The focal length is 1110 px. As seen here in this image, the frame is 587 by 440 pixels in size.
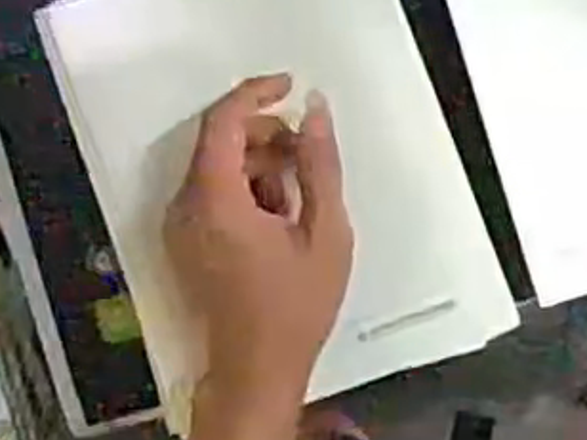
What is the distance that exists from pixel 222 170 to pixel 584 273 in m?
0.186

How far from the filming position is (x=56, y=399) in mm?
657

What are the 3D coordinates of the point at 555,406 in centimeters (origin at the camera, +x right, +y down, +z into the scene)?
(33.5, 23.9, 140.1)

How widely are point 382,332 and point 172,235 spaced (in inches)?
4.41

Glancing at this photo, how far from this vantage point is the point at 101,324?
26.93 inches

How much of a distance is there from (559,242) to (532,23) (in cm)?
10.9

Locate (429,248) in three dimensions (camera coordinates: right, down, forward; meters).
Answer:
(0.066, 0.014, 0.537)

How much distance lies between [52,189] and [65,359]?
103mm

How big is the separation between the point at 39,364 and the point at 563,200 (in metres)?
0.317

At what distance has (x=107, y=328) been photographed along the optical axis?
0.685 metres

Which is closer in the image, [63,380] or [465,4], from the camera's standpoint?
[465,4]

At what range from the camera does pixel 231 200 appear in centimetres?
49.0

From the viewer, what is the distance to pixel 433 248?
1.761 ft

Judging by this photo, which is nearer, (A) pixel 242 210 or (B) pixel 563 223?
(A) pixel 242 210

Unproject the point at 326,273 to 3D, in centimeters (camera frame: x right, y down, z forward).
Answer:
(1.5, 2.4, 49.4)

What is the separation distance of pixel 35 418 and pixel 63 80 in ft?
0.682

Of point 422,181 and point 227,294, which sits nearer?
point 227,294

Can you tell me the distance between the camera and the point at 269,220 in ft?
1.619

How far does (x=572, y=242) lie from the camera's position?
0.539 meters

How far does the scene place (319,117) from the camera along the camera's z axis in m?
0.512

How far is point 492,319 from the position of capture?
0.530m

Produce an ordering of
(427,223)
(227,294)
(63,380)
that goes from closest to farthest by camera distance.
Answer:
(227,294) < (427,223) < (63,380)

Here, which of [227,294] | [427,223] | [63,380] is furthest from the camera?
[63,380]
